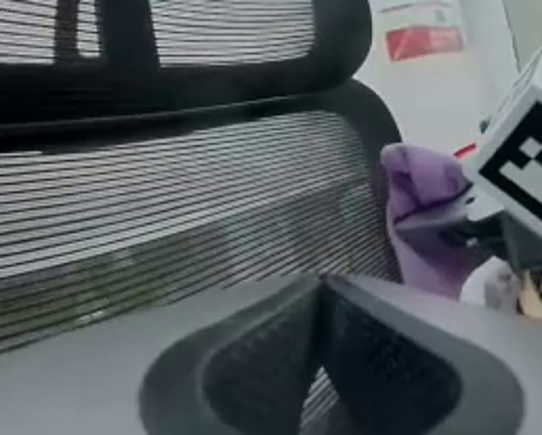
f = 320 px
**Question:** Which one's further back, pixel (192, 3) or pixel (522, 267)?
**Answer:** Pixel (192, 3)

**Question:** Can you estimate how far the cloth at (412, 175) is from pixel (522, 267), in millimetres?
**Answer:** 107 millimetres

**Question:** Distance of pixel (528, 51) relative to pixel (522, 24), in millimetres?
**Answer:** 145 millimetres

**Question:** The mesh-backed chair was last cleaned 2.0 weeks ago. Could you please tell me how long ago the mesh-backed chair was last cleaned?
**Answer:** 2.0 weeks ago

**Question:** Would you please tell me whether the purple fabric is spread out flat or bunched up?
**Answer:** Bunched up

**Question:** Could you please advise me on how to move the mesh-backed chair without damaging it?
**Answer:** Push it gently by its solid frame rather than pulling on the mesh.

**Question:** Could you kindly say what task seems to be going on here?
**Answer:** Handling a purple cloth beside a chair

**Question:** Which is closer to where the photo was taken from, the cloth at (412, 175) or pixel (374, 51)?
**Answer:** The cloth at (412, 175)

